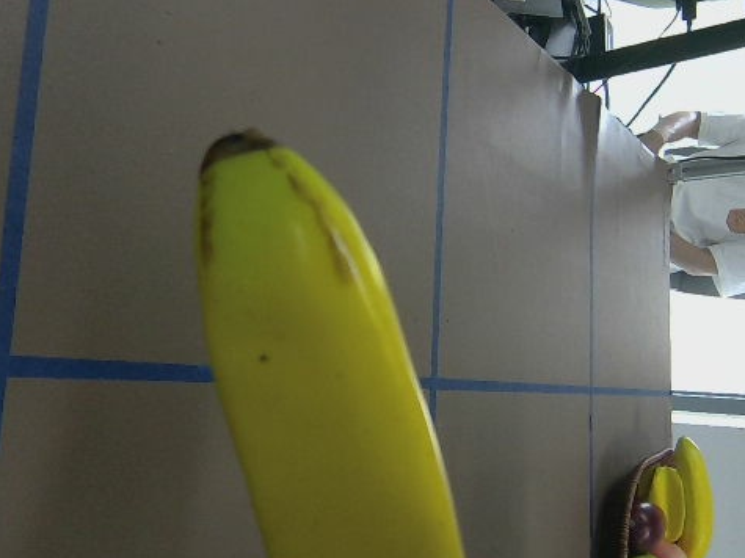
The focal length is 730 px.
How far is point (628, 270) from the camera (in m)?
1.082
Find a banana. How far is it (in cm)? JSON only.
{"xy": [697, 530], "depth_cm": 100.1}
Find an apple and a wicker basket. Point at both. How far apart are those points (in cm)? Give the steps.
Apple: at (648, 524), depth ≈ 91.5 cm
Wicker basket: at (614, 522), depth ≈ 94.8 cm
Gap in the image plane ≈ 3.2 cm
Depth gap = 94.8 - 91.5 = 3.3 cm
Distance = sqrt(gap in the image plane^2 + depth gap^2) = sqrt(3.2^2 + 3.3^2) = 4.6 cm
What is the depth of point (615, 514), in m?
0.957
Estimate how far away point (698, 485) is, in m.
1.027
